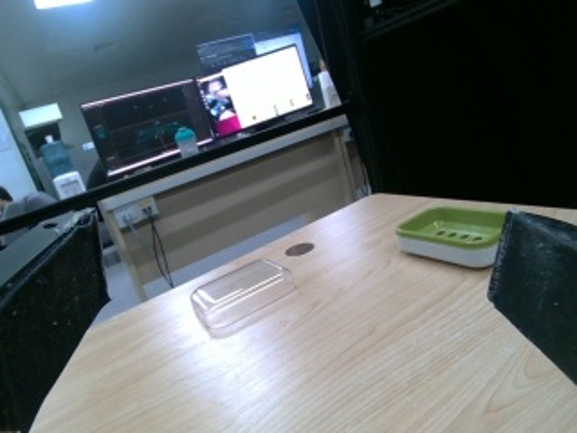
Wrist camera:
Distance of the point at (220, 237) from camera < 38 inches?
No.
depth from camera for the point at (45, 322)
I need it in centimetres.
~6.6 centimetres.
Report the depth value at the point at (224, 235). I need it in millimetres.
~1584 millimetres.
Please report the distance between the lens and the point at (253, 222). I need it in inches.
~64.0 inches.
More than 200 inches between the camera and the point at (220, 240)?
No.
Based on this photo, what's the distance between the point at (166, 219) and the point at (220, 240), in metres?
~0.237 metres.
